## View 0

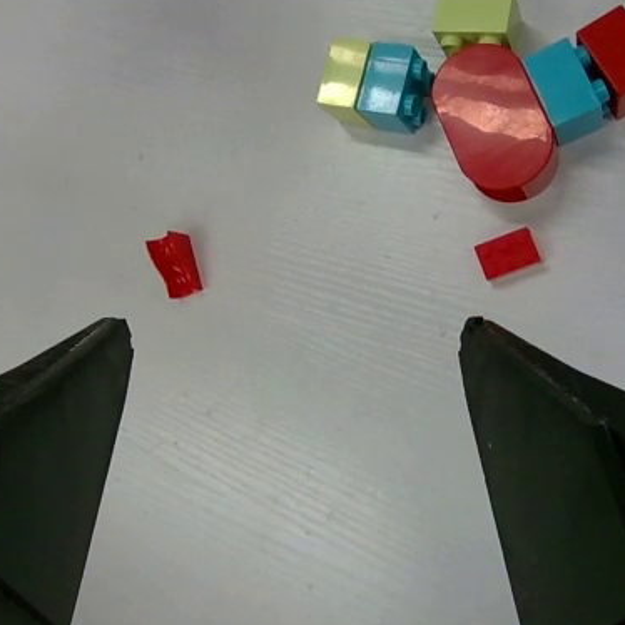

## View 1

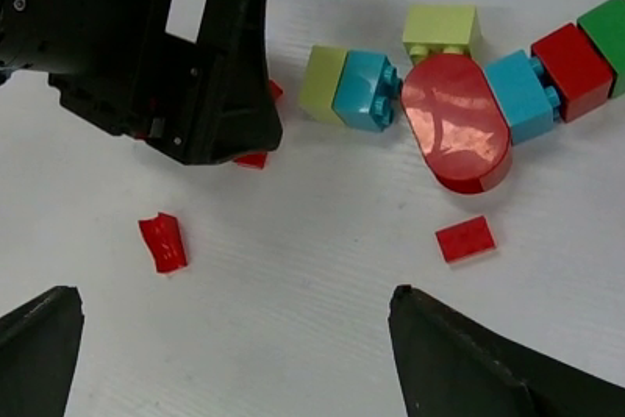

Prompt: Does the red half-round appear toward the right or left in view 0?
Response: right

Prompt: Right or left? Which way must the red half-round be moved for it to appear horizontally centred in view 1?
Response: left

